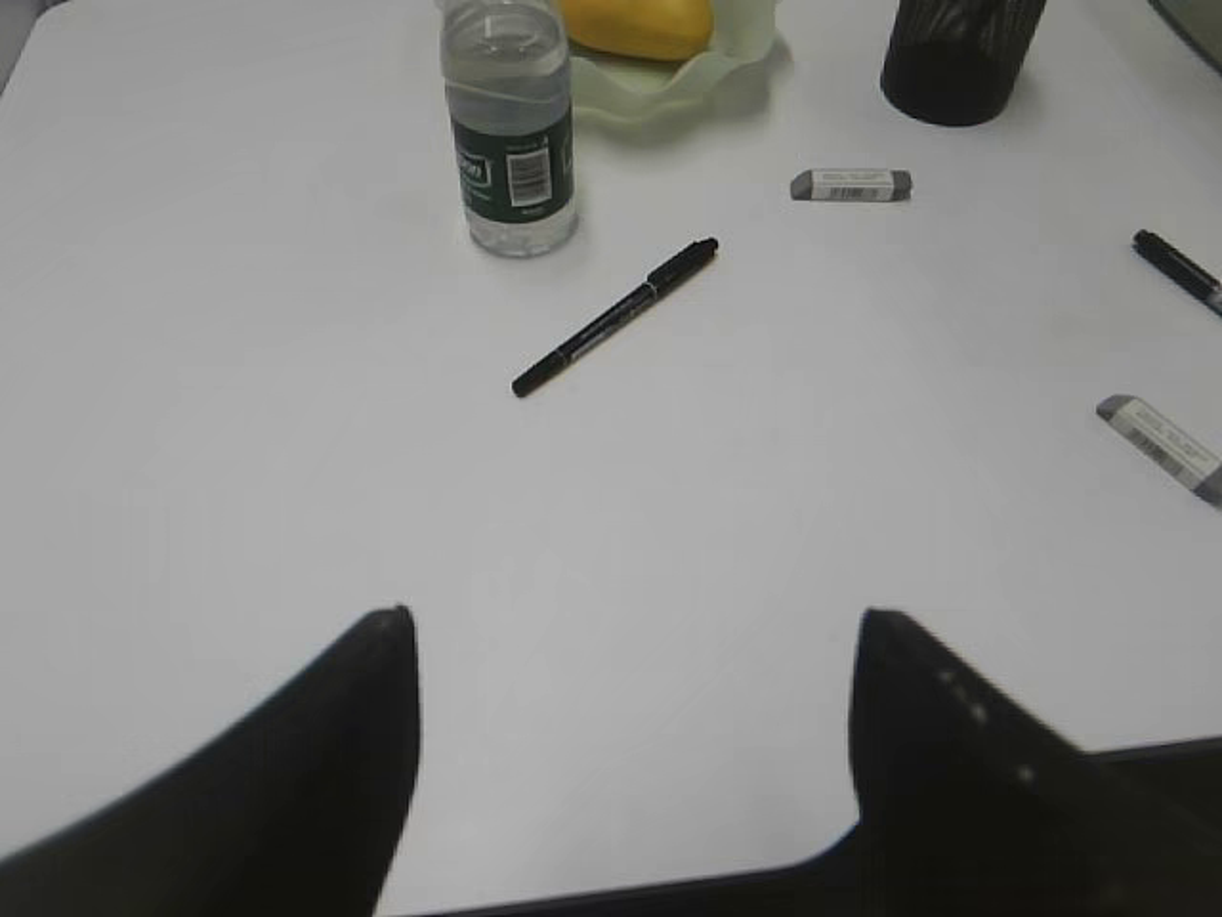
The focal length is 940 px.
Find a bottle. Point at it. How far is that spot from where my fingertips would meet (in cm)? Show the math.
Where the fingertips would meet: pixel (633, 701), depth ≈ 12.0 cm
Bottle: pixel (503, 46), depth ≈ 41.6 cm
Forward = object depth - fingertip depth = 41.6 - 12.0 = 29.6 cm
Right of the fingertips ≈ -5.1 cm
Down from the fingertips ≈ -20.2 cm
Distance = √(forward² + right² + down²) = √(29.6² + (-5.1)² + (-20.2)²) = 36.2 cm
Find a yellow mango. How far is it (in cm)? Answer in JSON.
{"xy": [655, 29], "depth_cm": 57.1}
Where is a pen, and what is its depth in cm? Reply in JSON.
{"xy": [697, 253], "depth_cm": 48.9}
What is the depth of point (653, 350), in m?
0.462
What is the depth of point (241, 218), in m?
0.517
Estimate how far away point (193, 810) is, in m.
0.075
